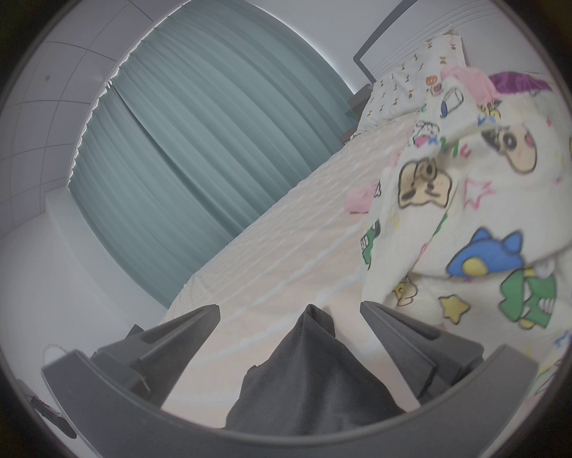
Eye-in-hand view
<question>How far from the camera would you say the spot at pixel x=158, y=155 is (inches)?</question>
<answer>43in</answer>
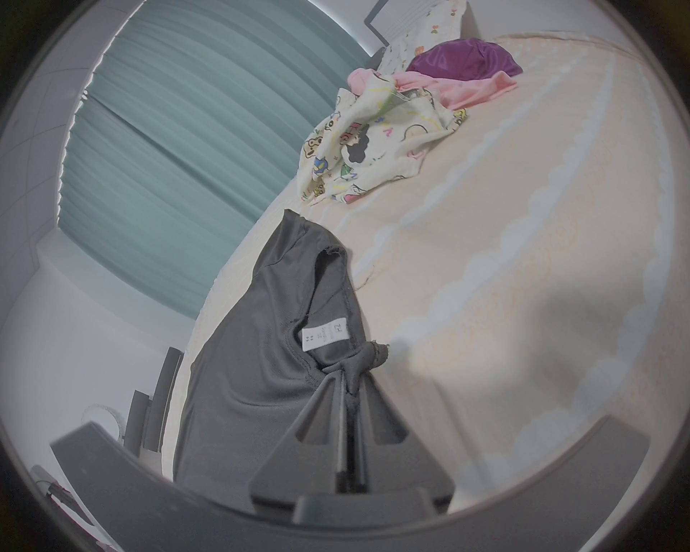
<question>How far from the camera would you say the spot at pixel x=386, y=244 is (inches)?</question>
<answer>6in</answer>
